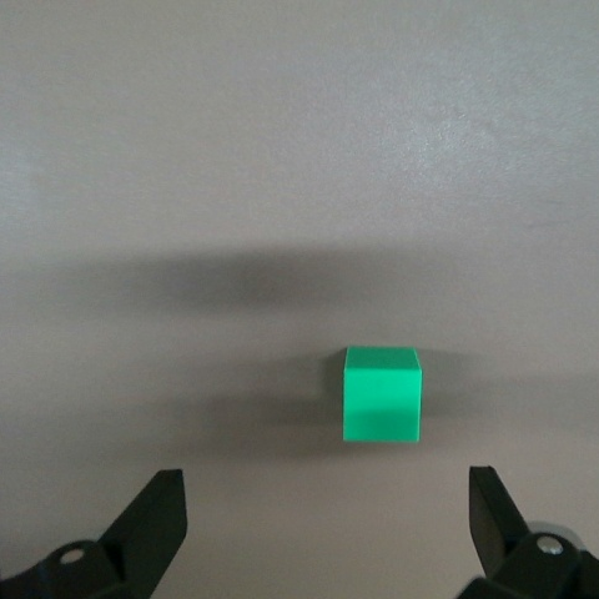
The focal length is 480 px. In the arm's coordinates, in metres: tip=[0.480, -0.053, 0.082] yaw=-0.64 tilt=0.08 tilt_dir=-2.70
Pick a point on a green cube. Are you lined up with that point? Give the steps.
Green cube: at (383, 377)
Where the gripper would land: (339, 411)
Gap right in the image ≈ 0.021 m
Gap up in the image ≈ 0.016 m
Image right, in the arm's axes = (cos(yaw), sin(yaw)) = (cos(-0.64), sin(-0.64)) = (0.802, -0.597)
Image up, in the arm's axes = (-sin(yaw), cos(yaw)) = (0.597, 0.802)
Move = gap right · image right + gap up · image up = 0.021 · (0.802, -0.597) + 0.016 · (0.597, 0.802) = (0.026, 0.000) m
New position = tip + move = (0.480, -0.053) + (0.026, 0.000) = (0.506, -0.053) m
Length of the move = √(0.026² + 0.000²) = 0.026 m
Lined up (within 0.02 m)? 0.026 ≥ 0.02, so no
